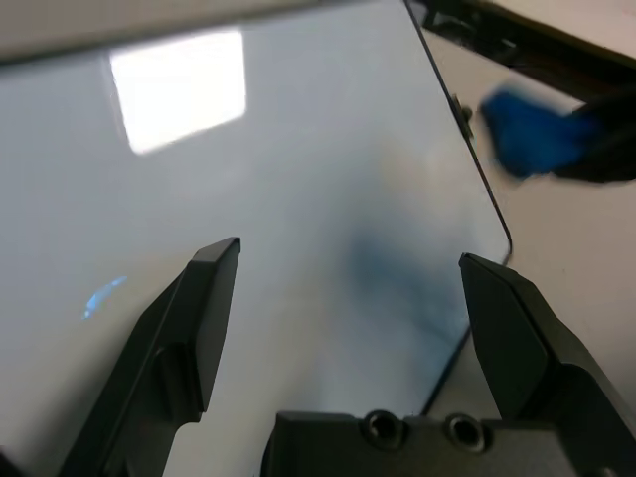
Of the eraser located at (532, 139) and the spot at (185, 370), nearest the camera position is the spot at (185, 370).
From the lens, the spot at (536, 441) is about 5.9cm away.
A straight line from the spot at (201, 353) to the eraser located at (532, 139) would be 14.7cm long.
The depth of the spot at (582, 385) is 7.6cm.
The spot at (559, 361) has a depth from the camera of 7.7cm.
The camera sees the spot at (160, 324) at a depth of 8.1cm.
